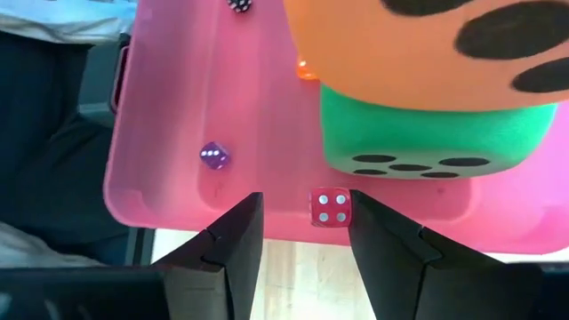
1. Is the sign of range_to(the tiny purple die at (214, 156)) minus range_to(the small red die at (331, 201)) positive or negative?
positive
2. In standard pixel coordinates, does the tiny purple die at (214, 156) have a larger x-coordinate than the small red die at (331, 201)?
no
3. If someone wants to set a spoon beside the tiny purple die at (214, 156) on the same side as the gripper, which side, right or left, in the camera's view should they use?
right
